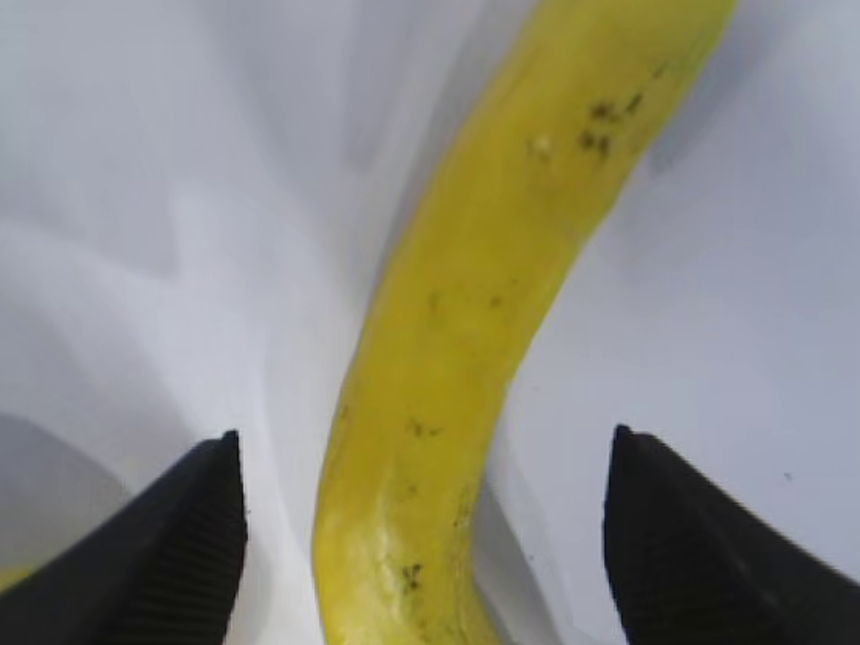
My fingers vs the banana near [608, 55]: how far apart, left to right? Right: 3.2 cm
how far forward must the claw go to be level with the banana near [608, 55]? ~3.4 cm
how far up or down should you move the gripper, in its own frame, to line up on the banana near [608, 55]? Up: 6.1 cm
